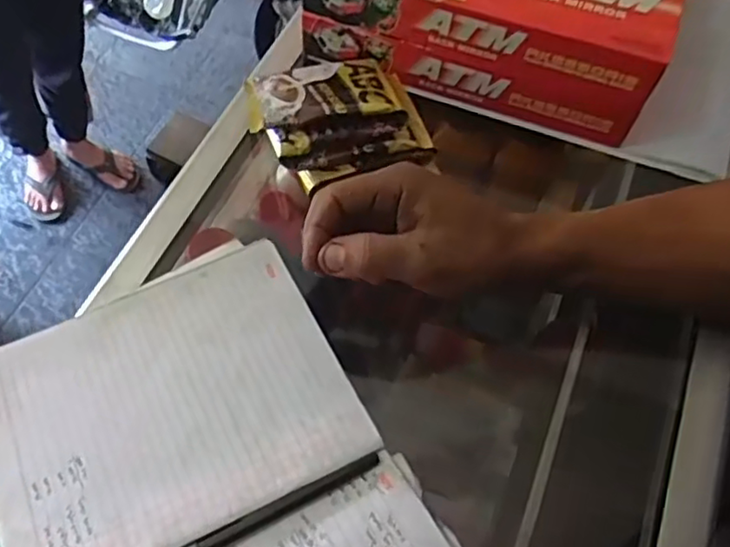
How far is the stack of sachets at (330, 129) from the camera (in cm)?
47.5
